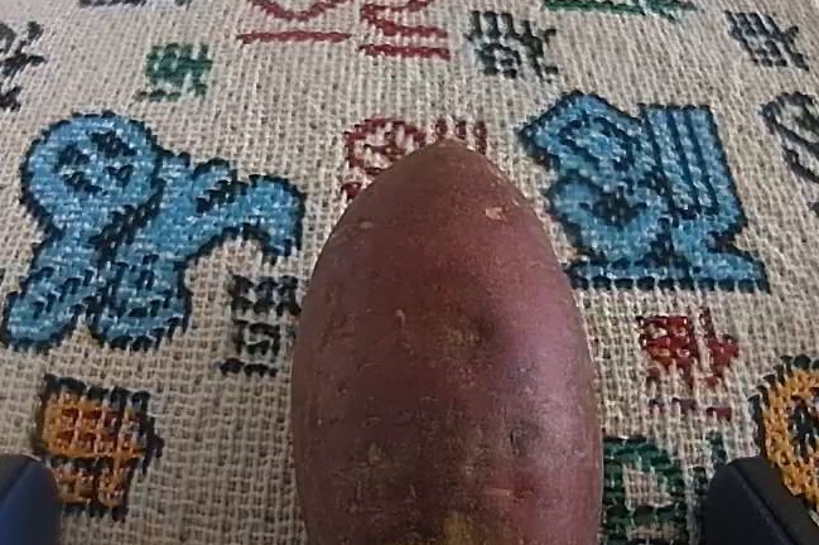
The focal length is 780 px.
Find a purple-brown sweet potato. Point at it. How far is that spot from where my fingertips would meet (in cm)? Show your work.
Where the fingertips would meet: at (373, 447), depth ≈ 13.1 cm
Purple-brown sweet potato: at (444, 379), depth ≈ 8.3 cm
Ahead = object depth - fingertip depth = 8.3 - 13.1 = -4.8 cm
Right of the fingertips ≈ 0.8 cm
Down from the fingertips ≈ -2.0 cm
Distance = √(ahead² + right² + down²) = √((-4.8)² + 0.8² + (-2.0)²) = 5.3 cm
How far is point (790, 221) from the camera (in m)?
0.142
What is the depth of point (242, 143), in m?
0.156
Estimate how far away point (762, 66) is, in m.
0.171
